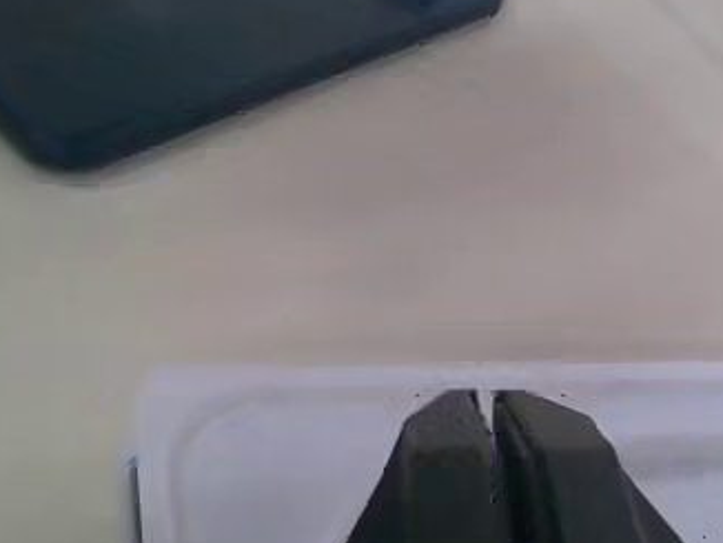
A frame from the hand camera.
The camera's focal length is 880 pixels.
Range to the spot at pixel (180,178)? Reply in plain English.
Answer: I'd estimate 23.0 cm.
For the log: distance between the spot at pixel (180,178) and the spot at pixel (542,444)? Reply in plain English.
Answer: Somewhere around 17.3 cm.
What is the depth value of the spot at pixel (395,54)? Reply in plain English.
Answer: 28.4 cm, roughly.
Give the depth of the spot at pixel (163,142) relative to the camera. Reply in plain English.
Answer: About 22.5 cm.
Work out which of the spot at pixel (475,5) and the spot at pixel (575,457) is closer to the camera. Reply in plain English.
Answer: The closer one is the spot at pixel (575,457).
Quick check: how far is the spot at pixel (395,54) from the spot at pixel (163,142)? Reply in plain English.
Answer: I get 9.2 cm.
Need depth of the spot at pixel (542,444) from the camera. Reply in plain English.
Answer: It's 7.3 cm away.
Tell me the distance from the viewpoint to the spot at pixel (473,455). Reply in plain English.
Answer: Roughly 7.5 cm from the viewpoint.
